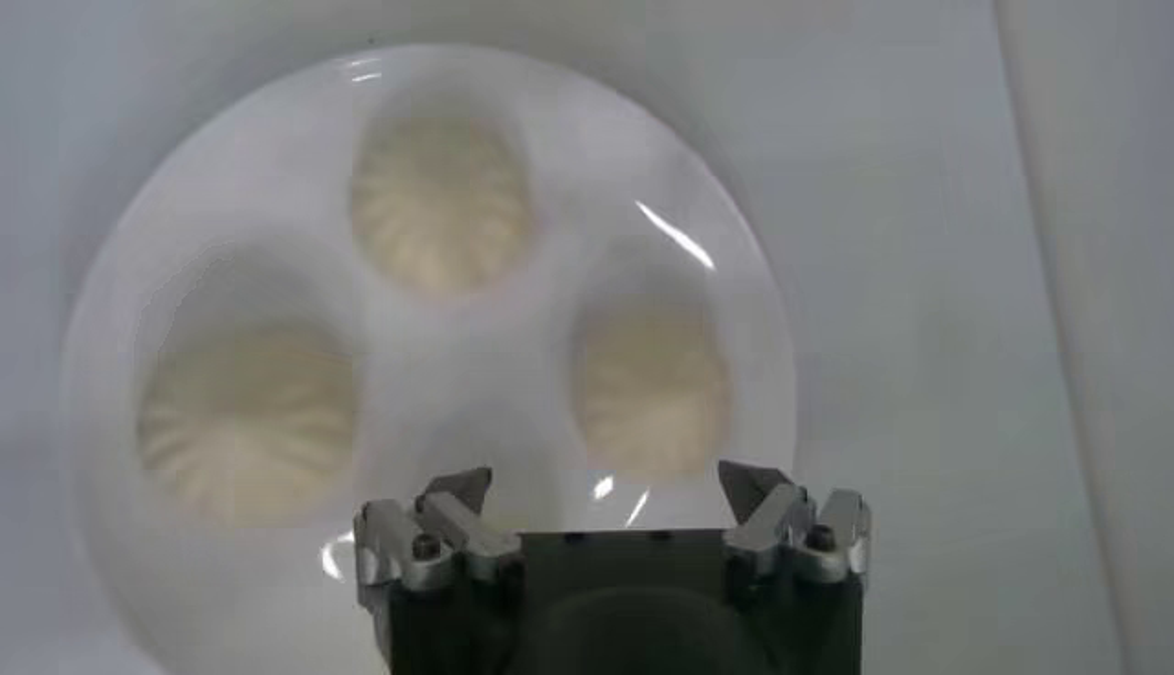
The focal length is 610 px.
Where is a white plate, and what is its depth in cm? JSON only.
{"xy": [230, 254], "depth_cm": 25.9}
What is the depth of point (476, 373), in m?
0.293
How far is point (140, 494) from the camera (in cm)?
24.1
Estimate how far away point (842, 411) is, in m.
0.344
